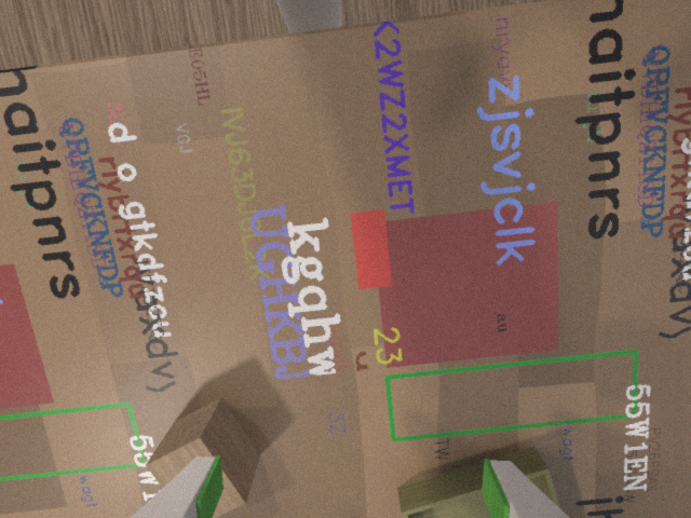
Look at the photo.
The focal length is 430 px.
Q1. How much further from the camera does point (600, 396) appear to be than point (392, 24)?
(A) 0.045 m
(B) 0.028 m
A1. A

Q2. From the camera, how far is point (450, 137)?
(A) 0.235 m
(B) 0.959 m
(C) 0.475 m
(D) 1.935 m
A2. A

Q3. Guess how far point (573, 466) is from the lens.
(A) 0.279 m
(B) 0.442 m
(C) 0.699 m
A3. A

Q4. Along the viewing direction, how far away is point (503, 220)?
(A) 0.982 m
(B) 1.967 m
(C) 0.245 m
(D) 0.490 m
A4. C

